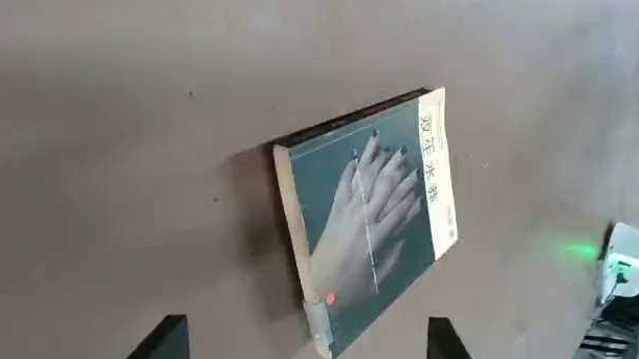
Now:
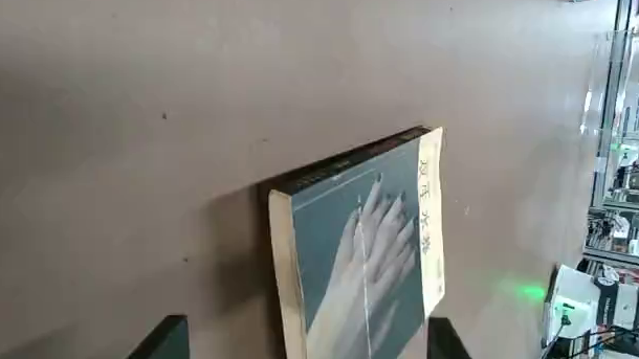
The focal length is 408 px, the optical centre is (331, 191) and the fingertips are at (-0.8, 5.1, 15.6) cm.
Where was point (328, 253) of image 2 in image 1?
[327, 196]
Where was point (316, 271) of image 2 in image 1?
[316, 209]
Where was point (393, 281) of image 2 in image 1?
[397, 222]
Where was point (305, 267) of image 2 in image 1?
[305, 204]
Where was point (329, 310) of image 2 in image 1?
[331, 241]
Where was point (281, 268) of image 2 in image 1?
[288, 207]
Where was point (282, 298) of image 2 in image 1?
[290, 230]
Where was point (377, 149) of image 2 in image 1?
[374, 109]
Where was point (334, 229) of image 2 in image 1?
[332, 176]
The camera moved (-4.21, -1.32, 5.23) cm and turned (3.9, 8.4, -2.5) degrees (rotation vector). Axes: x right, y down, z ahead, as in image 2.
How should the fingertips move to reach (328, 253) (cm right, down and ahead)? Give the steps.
Match in image 1: (327, 196)
Lens distortion: small
Without the rotation = (327, 196) rotated by (-3.9, -8.4, 2.5) degrees = (266, 223)
Disparity in x = 266 - 328 = -62 px
Pixels from centre = 266 - 331 = -65 px
Depth = (focal length * move right - pixels from centre * move ahead) / disparity = (408 * (-4.21) - (-65) * 5.23) / (-62) = (-1717.68 - (-339.95)) / (-62) = -1377.73 / (-62) = 22.2 cm
Right of the camera = (x - centre x) * depth / focal length = (328 - 331) * 22.2 / 408 = -0.2 cm
Down from the camera = (y - centre y) * depth / focal length = (253 - 191) * 22.2 / 408 = 3.4 cm
From the fingertips = (right, down, depth) - fingertips = (-0.2, 3.4, 22.2) - (-0.8, 5.1, 15.6) = (0.6, -1.7, 6.6) cm
Between the fingers? no
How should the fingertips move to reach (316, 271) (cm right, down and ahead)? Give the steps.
Match in image 1: (316, 209)
Lens distortion: small
Without the rotation = (316, 209) rotated by (-3.9, -8.4, 2.5) degrees = (254, 236)
Disparity in x = 254 - 316 = -62 px
Pixels from centre = 254 - 331 = -77 px
Depth = (focal length * move right - pixels from centre * move ahead) / disparity = (408 * (-4.21) - (-77) * 5.23) / (-62) = (-1717.68 - (-402.71)) / (-62) = -1314.97 / (-62) = 21.2 cm
Right of the camera = (x - centre x) * depth / focal length = (316 - 331) * 21.2 / 408 = -0.8 cm
Down from the camera = (y - centre y) * depth / focal length = (271 - 191) * 21.2 / 408 = 4.2 cm
From the fingertips = (right, down, depth) - fingertips = (-0.8, 4.2, 21.2) - (-0.8, 5.1, 15.6) = (0.0, -0.9, 5.6) cm
Between the fingers? no
